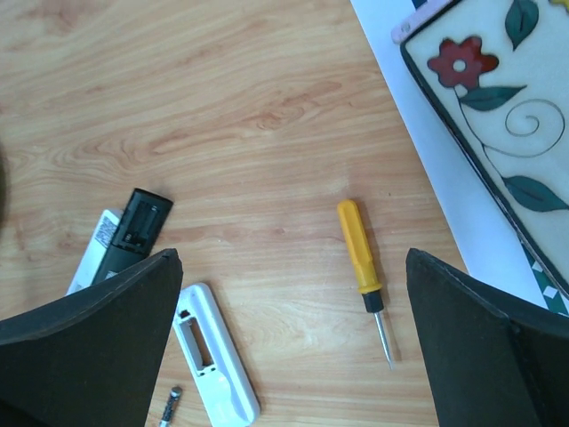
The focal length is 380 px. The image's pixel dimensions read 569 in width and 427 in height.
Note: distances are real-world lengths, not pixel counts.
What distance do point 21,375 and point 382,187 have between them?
27.0 cm

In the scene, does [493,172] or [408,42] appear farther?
[408,42]

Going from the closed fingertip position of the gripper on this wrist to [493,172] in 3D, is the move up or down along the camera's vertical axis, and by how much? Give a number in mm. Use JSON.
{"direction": "up", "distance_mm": 44}

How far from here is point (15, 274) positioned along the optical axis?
494mm

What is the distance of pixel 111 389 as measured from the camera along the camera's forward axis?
9.1 centimetres

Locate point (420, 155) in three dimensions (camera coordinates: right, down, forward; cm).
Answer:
(10.2, -4.3, 28.2)

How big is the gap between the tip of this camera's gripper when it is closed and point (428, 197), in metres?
0.178

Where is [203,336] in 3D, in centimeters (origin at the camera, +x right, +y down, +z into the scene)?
(-7.6, 11.5, 35.8)

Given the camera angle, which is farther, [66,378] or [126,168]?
[126,168]

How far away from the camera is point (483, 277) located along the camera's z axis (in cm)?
26.6

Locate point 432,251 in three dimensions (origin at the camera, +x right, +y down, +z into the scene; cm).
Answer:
(11.1, 2.8, 28.3)

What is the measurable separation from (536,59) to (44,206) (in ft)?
1.716

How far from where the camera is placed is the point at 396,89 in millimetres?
291

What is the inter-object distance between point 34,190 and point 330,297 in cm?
40.0

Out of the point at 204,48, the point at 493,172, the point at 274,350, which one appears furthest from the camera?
the point at 204,48

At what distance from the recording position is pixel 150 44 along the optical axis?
0.404 meters

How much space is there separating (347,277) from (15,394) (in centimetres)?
26.7

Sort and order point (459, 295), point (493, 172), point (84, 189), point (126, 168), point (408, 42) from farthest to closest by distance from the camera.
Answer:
point (84, 189) → point (126, 168) → point (408, 42) → point (493, 172) → point (459, 295)

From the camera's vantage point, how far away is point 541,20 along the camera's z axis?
242mm

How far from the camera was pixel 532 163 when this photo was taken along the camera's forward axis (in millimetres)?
241

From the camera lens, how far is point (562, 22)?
9.34 inches

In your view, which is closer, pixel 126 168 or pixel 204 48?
pixel 204 48

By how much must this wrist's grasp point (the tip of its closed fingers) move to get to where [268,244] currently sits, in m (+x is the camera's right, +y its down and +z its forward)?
(-0.011, 0.010, 0.192)

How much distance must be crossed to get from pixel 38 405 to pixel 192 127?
0.336 metres

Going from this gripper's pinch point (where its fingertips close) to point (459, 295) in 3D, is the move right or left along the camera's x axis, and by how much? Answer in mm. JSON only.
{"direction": "right", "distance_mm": 46}

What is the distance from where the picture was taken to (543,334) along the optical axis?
2.45 inches

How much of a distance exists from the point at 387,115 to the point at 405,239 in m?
0.099
